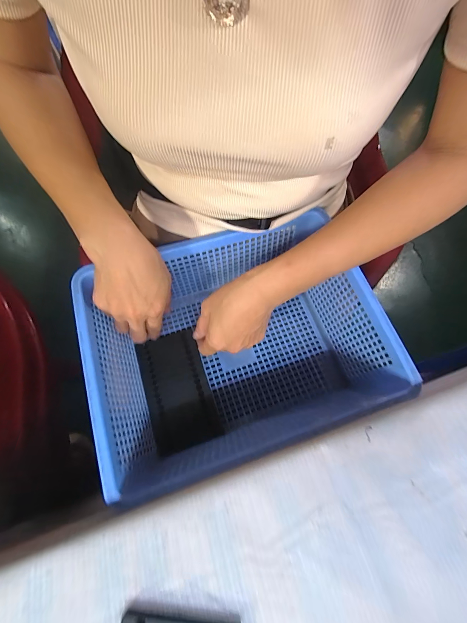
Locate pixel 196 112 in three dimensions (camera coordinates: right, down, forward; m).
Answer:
(-0.028, -0.150, 0.205)

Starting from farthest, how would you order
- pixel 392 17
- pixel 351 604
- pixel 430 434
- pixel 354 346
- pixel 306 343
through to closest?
pixel 306 343 > pixel 354 346 > pixel 430 434 > pixel 351 604 > pixel 392 17

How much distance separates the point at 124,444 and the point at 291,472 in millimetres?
158

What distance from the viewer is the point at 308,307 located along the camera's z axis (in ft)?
1.29

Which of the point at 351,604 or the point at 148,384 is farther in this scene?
the point at 148,384

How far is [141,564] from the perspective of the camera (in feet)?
0.61

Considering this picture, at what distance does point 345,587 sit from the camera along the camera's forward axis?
7.21 inches

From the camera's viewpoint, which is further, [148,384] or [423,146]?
[148,384]

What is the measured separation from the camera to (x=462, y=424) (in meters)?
0.23

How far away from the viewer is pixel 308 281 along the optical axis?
0.26 meters

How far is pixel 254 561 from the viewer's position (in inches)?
7.40

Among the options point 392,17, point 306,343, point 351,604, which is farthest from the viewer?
point 306,343

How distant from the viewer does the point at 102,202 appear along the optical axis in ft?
0.81

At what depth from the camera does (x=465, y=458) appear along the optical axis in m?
0.22

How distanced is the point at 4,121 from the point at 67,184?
8.6cm

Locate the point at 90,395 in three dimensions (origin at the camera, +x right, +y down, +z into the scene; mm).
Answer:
(-131, 77, 248)

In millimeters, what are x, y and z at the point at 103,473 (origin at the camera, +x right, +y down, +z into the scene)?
(-107, 134, 224)

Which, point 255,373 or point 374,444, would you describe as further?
point 255,373

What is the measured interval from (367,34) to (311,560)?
0.34m

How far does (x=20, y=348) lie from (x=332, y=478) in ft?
1.56

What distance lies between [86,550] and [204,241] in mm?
285

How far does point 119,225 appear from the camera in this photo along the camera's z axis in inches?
9.87

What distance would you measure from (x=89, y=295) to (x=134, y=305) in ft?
0.21
